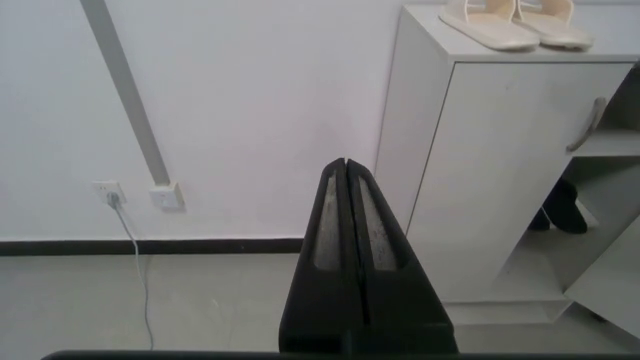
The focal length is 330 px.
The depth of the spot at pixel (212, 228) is 33 in.
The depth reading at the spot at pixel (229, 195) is 31 in.
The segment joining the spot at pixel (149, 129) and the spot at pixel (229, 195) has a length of 9 in.
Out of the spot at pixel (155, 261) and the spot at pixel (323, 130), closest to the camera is the spot at pixel (323, 130).
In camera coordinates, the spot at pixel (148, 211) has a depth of 31 in.
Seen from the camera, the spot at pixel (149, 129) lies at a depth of 26 in.
